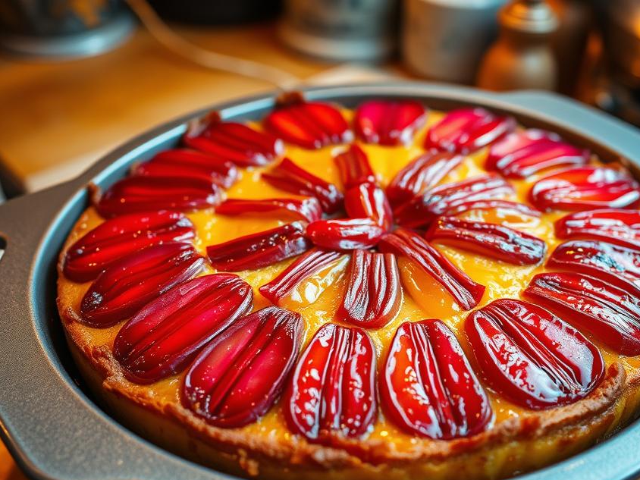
<question>Guess how far the glazed rhubarb slice near (531, 354) is from the lens.</question>
<answer>34.7 centimetres</answer>
<question>Is the rhubarb upside down cake near (374, 299) less than 20 centimetres from the camera? Yes or no?</question>
<answer>no</answer>
<question>Is the spot at (265, 327) less than 20 centimetres out from the lens? Yes or no?</question>
<answer>no</answer>
<question>When you look at this picture and think about how far things are from the camera, which would you say is nearer, the spot at (295, 181) or the spot at (36, 415)?</question>
<answer>the spot at (36, 415)</answer>
<question>What's the as-the-crow-flies distance from the rhubarb upside down cake near (374, 299) to the glazed rhubarb slice near (531, 354)?</question>
<answer>6.2 centimetres</answer>
<question>What's the camera's distance to the spot at (551, 431)?</question>
<answer>33.1 centimetres</answer>
